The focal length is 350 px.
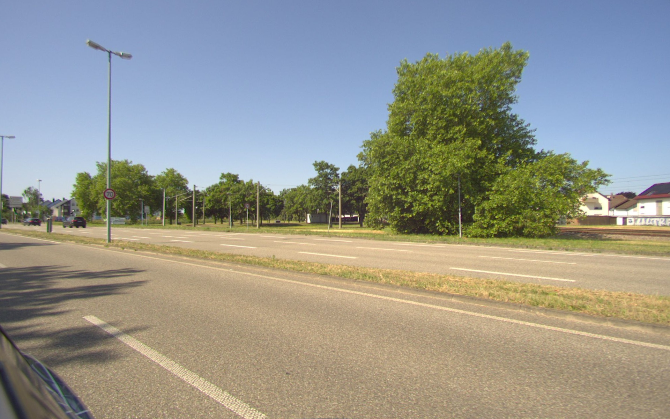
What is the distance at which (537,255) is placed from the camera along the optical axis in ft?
47.6

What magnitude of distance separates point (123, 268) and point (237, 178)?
64.0 m

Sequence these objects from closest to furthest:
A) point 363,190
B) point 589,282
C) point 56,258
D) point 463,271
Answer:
point 589,282 < point 463,271 < point 56,258 < point 363,190

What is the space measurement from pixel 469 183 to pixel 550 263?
14304 millimetres

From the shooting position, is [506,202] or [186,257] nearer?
[186,257]

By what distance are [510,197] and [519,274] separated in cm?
1662

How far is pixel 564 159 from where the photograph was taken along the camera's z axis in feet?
94.2

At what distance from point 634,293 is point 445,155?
20277 mm

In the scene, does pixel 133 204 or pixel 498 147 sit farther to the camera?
pixel 133 204

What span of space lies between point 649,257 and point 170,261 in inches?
722

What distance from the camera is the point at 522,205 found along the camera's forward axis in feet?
80.9

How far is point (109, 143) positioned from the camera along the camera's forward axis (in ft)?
61.6

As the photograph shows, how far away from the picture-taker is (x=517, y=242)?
787 inches

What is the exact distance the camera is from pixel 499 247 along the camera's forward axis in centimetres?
1828

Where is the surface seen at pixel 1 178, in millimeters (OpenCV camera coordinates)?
(-36488, -3263, 38661)

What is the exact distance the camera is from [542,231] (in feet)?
76.5

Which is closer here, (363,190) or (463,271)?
(463,271)

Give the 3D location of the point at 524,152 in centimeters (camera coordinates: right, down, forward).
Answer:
(1801, -501, 3220)

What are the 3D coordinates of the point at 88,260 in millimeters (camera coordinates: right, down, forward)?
(-8265, 1735, 11902)

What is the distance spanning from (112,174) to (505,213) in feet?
269

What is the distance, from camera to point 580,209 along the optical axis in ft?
92.5

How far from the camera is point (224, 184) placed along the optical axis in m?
73.2

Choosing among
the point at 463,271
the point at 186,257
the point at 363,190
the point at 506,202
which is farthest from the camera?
the point at 363,190
